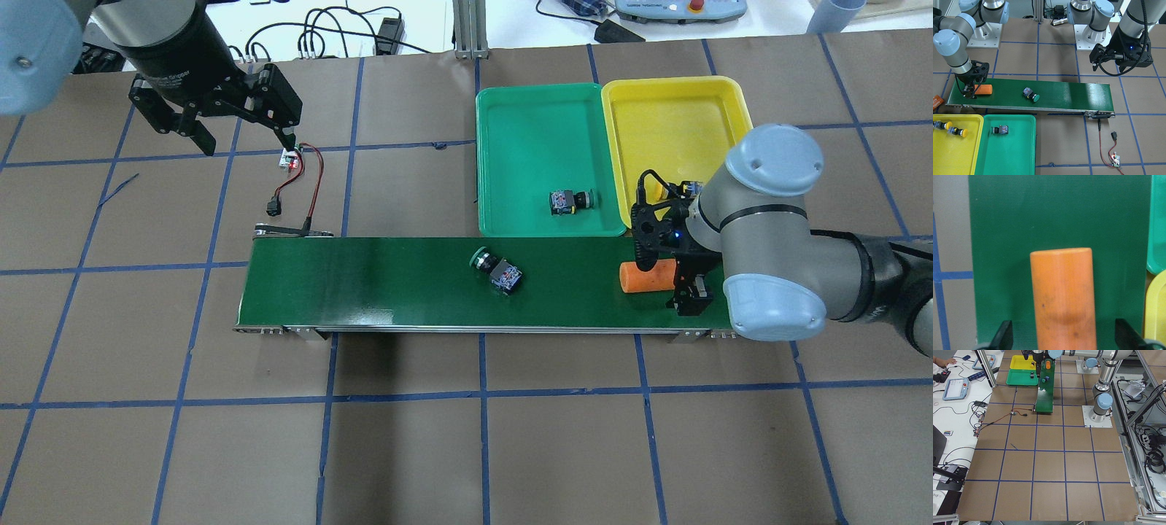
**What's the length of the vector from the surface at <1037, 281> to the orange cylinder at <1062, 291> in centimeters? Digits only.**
2.0

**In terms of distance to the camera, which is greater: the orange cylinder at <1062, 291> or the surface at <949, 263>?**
surface at <949, 263>

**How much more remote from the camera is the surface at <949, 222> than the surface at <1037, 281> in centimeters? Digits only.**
8.5

